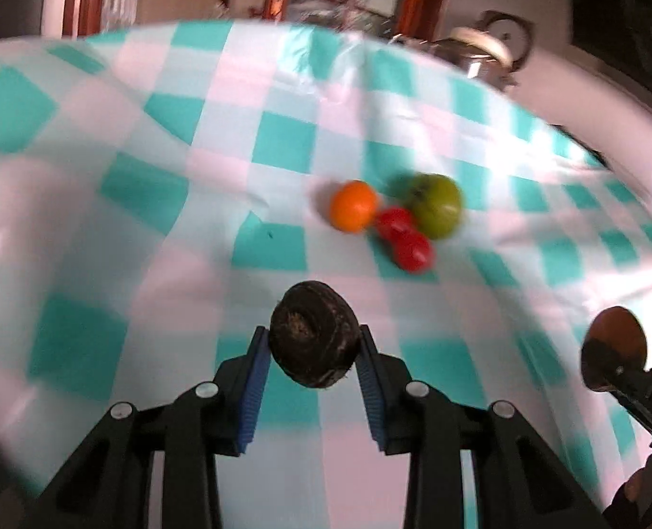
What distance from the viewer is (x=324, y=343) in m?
0.102

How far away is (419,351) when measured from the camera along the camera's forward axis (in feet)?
0.591

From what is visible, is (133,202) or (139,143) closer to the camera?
(133,202)

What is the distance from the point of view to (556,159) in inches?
13.61

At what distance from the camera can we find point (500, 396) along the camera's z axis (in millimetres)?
162

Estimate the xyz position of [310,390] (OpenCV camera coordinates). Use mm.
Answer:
(-8, 67, 147)

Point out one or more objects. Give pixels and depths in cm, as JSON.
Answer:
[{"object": "bench", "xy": [76, 187], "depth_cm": 10.4}]

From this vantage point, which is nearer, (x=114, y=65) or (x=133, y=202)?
(x=133, y=202)

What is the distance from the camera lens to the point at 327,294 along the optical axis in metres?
0.110

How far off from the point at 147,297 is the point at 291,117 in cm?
21.2

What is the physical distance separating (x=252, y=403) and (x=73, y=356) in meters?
0.120

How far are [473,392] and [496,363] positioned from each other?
0.121 ft

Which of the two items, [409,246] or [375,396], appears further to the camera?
[409,246]

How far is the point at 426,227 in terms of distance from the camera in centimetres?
25.5

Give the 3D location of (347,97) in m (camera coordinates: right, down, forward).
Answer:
(0.025, -0.178, 0.277)

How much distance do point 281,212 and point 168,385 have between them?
6.79 inches

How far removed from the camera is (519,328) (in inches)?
8.45

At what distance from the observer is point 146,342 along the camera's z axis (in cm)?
14.0
